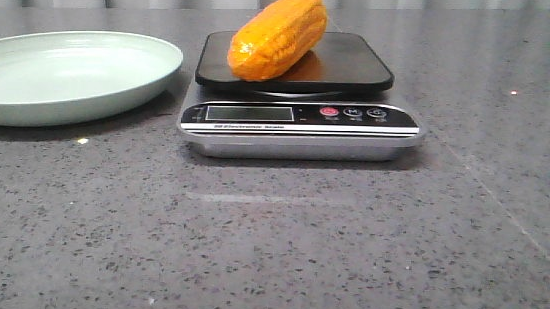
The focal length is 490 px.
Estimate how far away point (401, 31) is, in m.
0.78
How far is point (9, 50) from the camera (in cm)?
45.9
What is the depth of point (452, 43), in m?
0.84
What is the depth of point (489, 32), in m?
0.77
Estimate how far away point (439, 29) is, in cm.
84.8
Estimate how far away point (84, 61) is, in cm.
47.5
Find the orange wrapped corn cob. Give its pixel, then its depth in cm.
(278, 33), 31.0 cm
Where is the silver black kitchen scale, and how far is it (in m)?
(294, 88), 0.323 m
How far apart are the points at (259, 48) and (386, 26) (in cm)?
59.9
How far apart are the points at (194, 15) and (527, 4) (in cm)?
55.4
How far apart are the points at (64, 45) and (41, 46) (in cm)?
2.1
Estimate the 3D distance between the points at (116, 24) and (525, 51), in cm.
69.8
